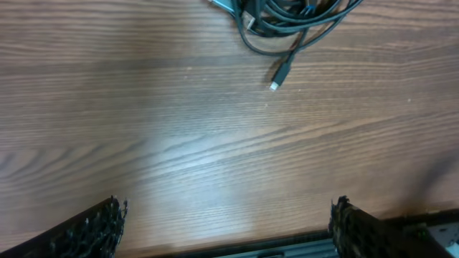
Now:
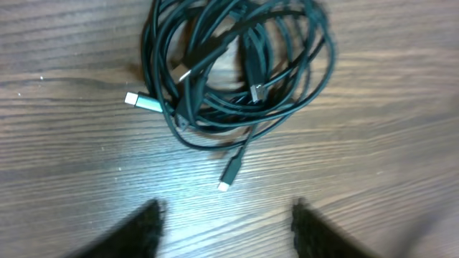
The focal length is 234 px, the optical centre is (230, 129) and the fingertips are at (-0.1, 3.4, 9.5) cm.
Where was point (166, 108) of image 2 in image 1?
[236, 8]
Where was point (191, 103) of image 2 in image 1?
[259, 1]
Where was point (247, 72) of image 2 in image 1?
out of view
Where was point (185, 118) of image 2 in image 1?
[251, 15]
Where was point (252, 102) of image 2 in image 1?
[304, 10]
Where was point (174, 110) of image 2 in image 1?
[242, 11]
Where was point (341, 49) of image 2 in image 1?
out of view
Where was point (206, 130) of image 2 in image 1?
[263, 34]
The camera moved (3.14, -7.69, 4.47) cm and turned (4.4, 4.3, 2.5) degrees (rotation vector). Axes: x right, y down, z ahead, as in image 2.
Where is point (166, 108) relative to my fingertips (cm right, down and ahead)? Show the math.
In image 1: (236, 8)
Lens distortion: small
With the camera's turn undone = (236, 8) rotated by (-4.4, -4.3, -2.5) degrees = (214, 30)
Parallax in y = 30 - 108 = -78 px
Pixels from centre = 30 - 129 = -99 px
Depth = (focal length * move down - pixels from centre * move ahead) / parallax = (234 * (-7.69) - (-99) * 4.47) / (-78) = (-1799.46 - (-442.53)) / (-78) = -1356.93 / (-78) = 17.4 cm
Right of the camera = (x - centre x) * depth / focal length = (166 - 230) * 17.4 / 234 = -4.8 cm
Down from the camera = (y - centre y) * depth / focal length = (108 - 129) * 17.4 / 234 = -1.6 cm
Offset = (right, down, depth) - fingertips = (-4.8, -1.6, 17.4) - (-0.1, 3.4, 9.5) = (-4.7, -5.0, 7.9) cm
Between the fingers? no
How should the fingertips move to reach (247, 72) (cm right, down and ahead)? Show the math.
In image 1: out of view, so can't triangulate
Estimated depth ≈ 18.0 cm
Right of the camera = (x - centre x) * depth / focal length = (247 - 230) * 18.0 / 234 = 1.3 cm
Down from the camera = (y - centre y) * depth / focal length = (72 - 129) * 18.0 / 234 = -4.4 cm
Offset = (right, down, depth) - fingertips = (1.3, -4.4, 18.0) - (-0.1, 3.4, 9.5) = (1.4, -7.8, 8.5) cm
Between the fingers? no
